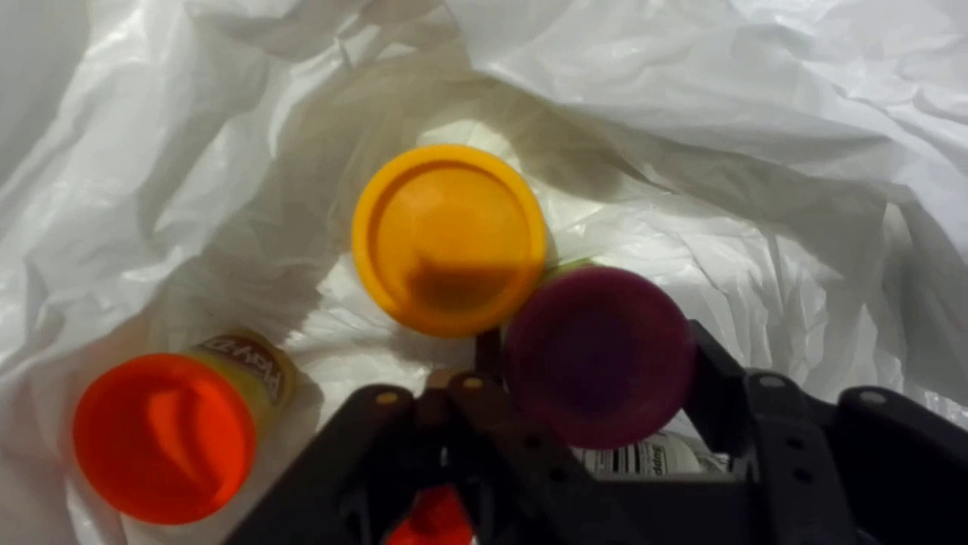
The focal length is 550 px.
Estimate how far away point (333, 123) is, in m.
0.186
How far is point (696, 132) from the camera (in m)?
0.118
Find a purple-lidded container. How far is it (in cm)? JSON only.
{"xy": [600, 362], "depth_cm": 14.8}
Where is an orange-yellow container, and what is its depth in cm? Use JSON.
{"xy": [451, 241], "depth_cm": 14.5}
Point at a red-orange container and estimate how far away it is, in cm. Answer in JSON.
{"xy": [165, 440], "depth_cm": 16.4}
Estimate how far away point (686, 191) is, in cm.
18.6
